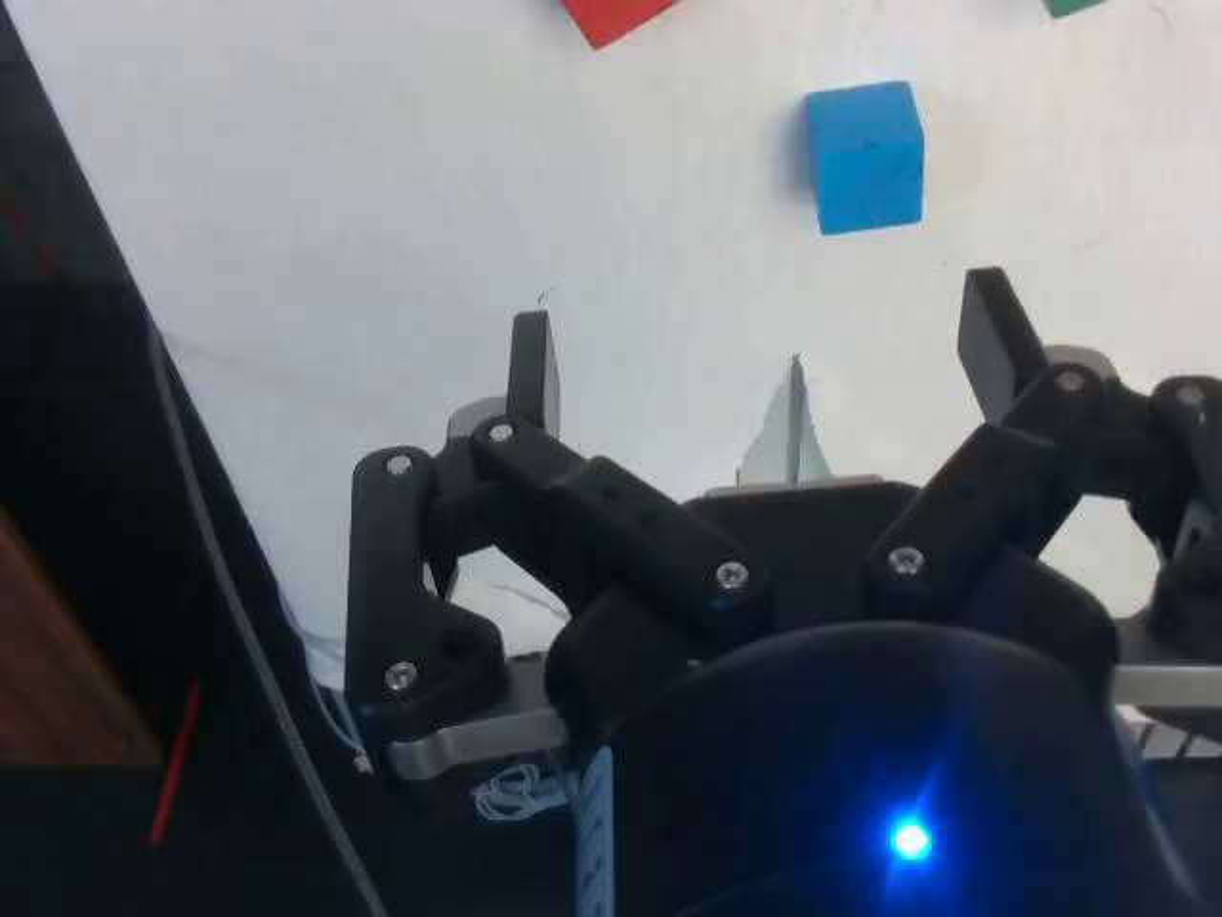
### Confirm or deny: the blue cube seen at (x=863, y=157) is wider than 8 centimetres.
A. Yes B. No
B

